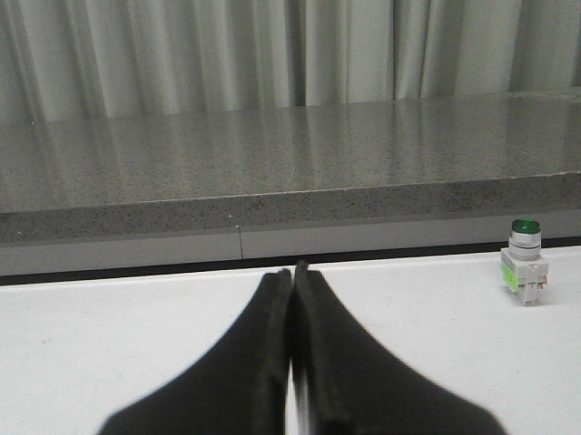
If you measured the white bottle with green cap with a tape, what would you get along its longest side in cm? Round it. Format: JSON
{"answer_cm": 8}

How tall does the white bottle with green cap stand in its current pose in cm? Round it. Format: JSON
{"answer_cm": 8}

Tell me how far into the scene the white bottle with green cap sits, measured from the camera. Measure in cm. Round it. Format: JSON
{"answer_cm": 42}

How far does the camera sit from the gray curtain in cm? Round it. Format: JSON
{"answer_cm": 109}

